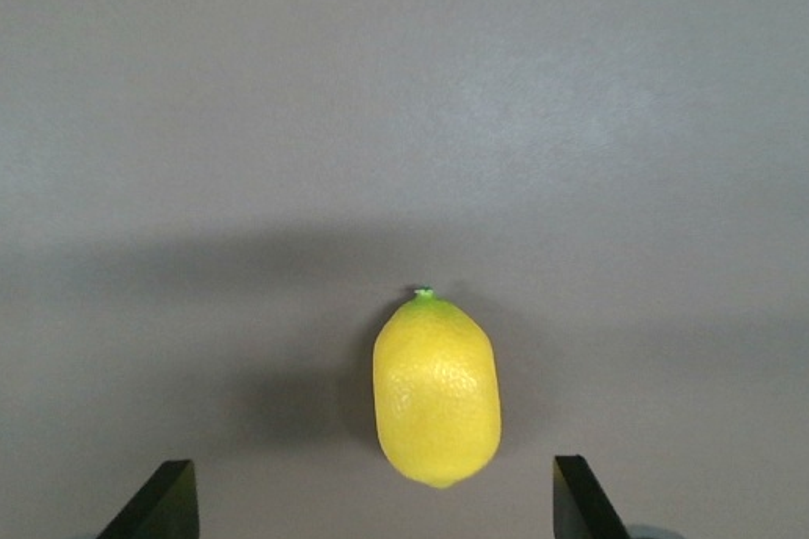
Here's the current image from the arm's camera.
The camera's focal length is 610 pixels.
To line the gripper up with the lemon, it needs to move 2.0 cm right.
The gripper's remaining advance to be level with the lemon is 9.1 cm.
